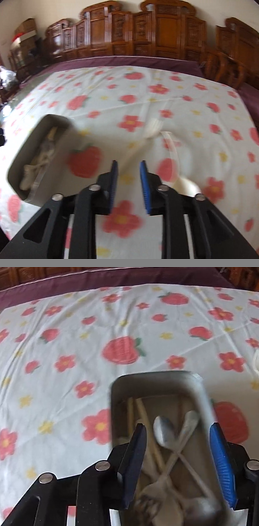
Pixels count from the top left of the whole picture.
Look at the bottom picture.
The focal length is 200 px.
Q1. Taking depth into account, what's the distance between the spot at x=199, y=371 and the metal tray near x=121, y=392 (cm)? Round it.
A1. 15 centimeters

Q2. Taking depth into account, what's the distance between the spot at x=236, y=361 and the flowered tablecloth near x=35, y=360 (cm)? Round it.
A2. 41 centimeters

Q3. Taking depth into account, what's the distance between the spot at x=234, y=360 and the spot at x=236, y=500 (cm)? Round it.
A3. 33 centimeters

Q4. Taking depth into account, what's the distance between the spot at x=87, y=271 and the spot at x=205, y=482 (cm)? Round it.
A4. 117 centimeters

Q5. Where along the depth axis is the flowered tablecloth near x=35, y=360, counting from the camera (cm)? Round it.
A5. 38 centimeters

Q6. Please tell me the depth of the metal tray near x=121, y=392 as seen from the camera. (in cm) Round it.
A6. 27 centimeters

